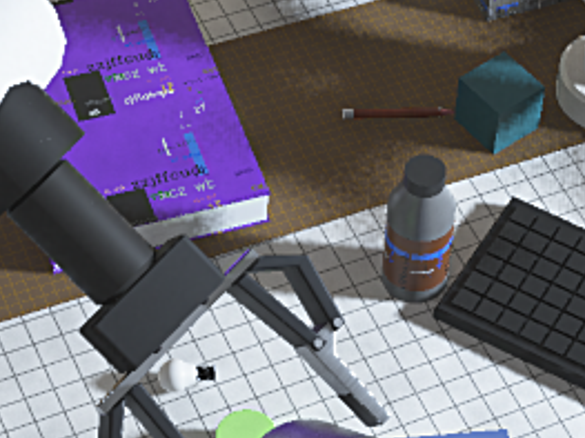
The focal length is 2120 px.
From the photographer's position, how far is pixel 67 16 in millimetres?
1726

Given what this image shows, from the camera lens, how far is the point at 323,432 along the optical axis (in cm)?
108.7

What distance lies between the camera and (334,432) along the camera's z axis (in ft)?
3.543

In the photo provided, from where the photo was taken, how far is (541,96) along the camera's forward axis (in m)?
1.675

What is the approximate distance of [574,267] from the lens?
1.594 metres

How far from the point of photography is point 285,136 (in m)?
1.693

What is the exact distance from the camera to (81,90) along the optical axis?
1.675 meters
